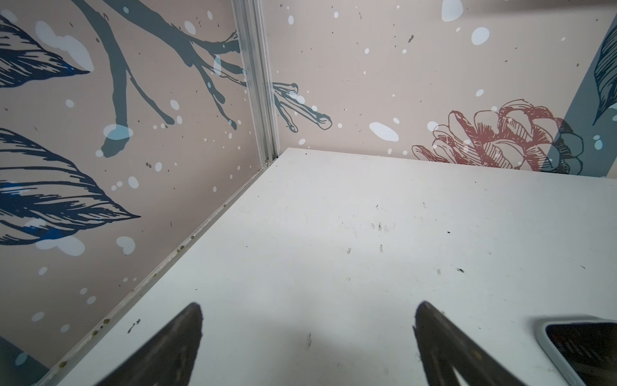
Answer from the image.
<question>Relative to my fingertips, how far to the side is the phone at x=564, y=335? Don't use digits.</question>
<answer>two hundred nine millimetres to the right</answer>
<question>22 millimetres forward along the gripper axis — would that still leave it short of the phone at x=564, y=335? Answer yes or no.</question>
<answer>yes</answer>
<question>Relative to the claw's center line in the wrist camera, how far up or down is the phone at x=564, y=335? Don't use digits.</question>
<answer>ninety millimetres down</answer>
